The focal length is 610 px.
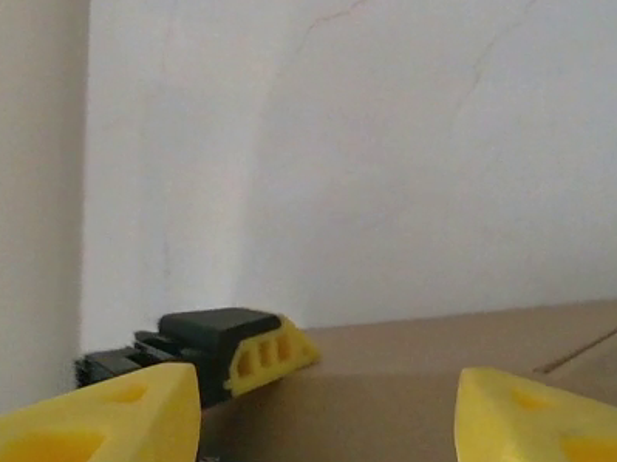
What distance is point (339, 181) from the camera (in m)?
0.450

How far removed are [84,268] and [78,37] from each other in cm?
32.4

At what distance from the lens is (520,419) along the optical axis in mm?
74

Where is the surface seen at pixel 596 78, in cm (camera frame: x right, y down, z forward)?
(15.3, -8.1, 31.3)

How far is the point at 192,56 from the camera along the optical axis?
58.6 cm

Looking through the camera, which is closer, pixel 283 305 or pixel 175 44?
pixel 283 305

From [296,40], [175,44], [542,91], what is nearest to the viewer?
[542,91]

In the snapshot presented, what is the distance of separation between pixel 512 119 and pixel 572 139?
0.038m

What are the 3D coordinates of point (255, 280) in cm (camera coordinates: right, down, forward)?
(-4.4, 4.1, 52.1)

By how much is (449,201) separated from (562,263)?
8.0 centimetres

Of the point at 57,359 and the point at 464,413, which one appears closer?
the point at 464,413

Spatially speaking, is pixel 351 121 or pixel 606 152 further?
pixel 351 121

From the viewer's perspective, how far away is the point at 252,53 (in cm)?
51.9

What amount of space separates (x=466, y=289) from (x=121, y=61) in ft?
1.650

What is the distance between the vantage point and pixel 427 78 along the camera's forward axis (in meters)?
0.390

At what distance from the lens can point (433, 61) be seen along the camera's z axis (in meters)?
0.386

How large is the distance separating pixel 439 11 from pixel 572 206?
0.498ft

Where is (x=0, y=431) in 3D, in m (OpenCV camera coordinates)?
(-0.035, 0.023, 0.072)

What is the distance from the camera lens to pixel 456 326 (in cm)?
31.6

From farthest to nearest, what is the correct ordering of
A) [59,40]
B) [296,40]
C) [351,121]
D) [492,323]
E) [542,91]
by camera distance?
[59,40] → [296,40] → [351,121] → [542,91] → [492,323]

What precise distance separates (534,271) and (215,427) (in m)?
0.194

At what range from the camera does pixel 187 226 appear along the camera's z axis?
59.5 cm

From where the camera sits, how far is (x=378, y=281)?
42.5 cm
